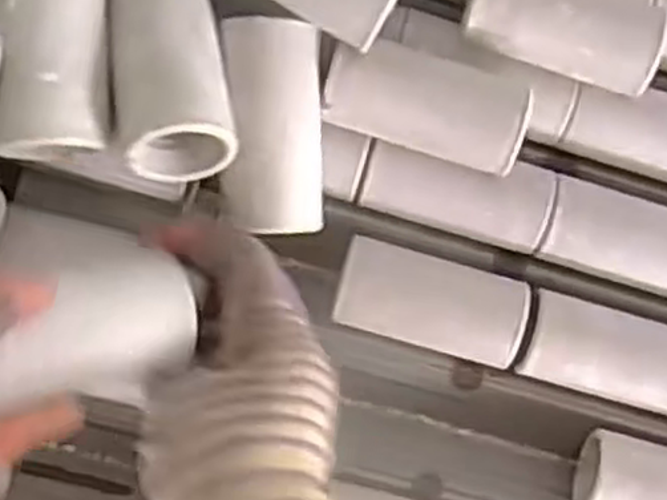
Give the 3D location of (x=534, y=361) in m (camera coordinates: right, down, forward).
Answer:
(0.088, 0.049, 0.416)

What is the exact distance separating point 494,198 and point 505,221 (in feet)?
0.04

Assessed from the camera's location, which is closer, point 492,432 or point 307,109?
point 307,109

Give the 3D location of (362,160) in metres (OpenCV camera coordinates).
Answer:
(0.013, -0.039, 0.417)

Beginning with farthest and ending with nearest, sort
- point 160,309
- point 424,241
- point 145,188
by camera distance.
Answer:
point 424,241 → point 145,188 → point 160,309

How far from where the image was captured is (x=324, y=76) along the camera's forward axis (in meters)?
0.39

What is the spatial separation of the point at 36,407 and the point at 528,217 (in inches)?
8.35

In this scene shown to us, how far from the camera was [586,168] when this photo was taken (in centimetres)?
43.5

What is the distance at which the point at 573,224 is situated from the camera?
42.2 centimetres

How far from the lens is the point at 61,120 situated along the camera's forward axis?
13.78 inches

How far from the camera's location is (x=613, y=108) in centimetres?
41.9

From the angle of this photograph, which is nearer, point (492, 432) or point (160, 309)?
point (160, 309)

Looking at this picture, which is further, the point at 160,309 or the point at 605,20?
the point at 605,20

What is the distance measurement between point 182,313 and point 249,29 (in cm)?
11.0

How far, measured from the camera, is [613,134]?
0.42m

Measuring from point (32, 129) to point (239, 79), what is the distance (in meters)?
0.08

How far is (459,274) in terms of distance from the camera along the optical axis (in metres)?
0.42

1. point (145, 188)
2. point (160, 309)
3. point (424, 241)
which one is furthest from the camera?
point (424, 241)

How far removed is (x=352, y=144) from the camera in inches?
16.35

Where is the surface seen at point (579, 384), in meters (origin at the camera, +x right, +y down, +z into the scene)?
(0.108, 0.059, 0.414)

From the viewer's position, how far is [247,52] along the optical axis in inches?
14.79

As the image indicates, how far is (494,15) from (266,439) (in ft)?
0.63

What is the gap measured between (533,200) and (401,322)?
79 mm
